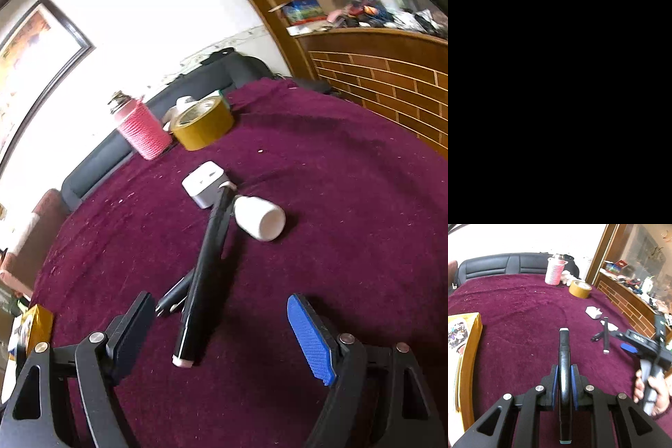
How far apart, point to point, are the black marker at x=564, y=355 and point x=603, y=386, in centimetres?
14.2cm
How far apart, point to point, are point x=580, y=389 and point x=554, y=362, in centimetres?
13.9cm
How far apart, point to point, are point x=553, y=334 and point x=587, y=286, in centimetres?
36.8cm
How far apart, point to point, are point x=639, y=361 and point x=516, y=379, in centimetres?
35.6cm
